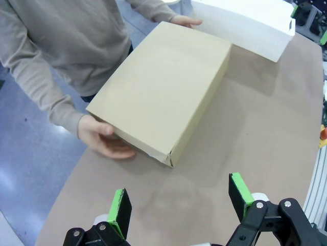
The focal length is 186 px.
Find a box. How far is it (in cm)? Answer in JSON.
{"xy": [163, 87], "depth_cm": 38.8}
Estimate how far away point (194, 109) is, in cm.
36.4
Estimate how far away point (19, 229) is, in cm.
122.7
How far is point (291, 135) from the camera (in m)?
0.439
